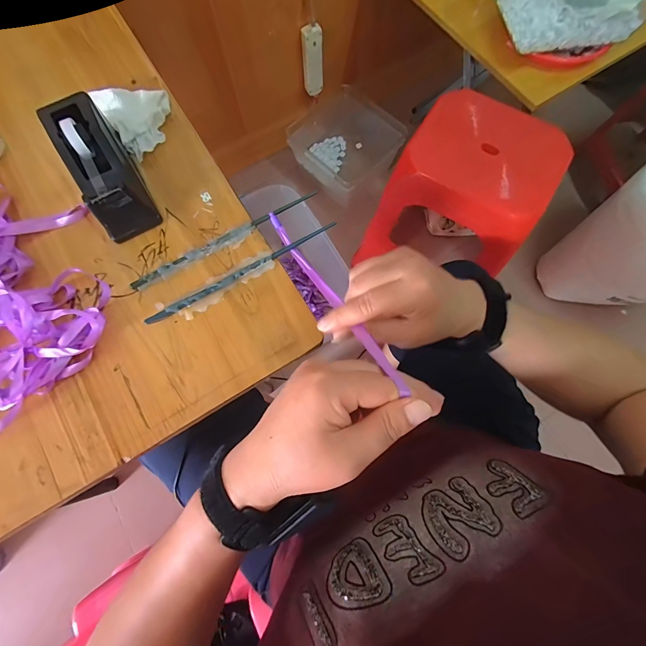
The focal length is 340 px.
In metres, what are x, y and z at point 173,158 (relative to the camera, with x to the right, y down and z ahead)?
(-0.191, -0.210, 0.431)

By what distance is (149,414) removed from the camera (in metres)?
0.34

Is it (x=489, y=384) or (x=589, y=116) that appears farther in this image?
(x=589, y=116)

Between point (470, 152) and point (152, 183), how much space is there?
637 millimetres

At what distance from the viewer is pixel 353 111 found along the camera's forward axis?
1.26m

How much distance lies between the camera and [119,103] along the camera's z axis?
0.43 m

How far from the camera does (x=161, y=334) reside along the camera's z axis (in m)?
0.37

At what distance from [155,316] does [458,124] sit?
2.347 feet

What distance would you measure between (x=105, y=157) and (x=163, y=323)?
0.19 meters

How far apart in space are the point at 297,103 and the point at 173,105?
0.83 m

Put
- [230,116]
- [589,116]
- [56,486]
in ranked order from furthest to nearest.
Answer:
[589,116], [230,116], [56,486]

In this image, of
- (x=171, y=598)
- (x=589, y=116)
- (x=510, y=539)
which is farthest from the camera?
(x=589, y=116)

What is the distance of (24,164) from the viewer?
431 mm

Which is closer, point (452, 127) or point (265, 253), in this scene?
point (265, 253)

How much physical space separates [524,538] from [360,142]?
1362 mm

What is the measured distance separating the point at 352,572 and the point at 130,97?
0.58m

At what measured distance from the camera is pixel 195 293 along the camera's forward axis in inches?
14.60

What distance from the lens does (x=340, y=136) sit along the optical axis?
1282 millimetres

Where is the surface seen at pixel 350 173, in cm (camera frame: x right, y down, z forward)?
(9.9, -53.6, 121.1)

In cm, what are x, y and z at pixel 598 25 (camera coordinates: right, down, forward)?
(57.7, -62.3, 70.8)

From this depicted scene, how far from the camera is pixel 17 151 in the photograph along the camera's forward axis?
0.43 meters

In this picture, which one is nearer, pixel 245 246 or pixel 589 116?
pixel 245 246

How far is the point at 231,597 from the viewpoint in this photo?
67.2 cm
